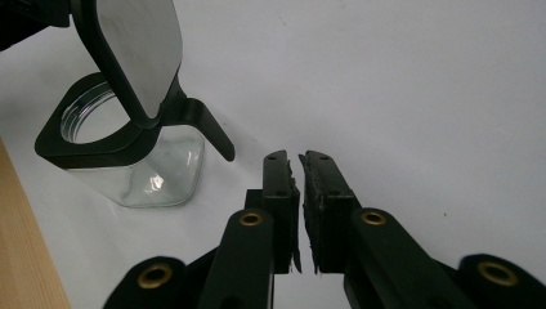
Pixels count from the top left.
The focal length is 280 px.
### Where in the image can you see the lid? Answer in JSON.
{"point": [138, 52]}

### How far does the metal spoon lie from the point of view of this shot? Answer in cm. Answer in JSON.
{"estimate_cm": null}

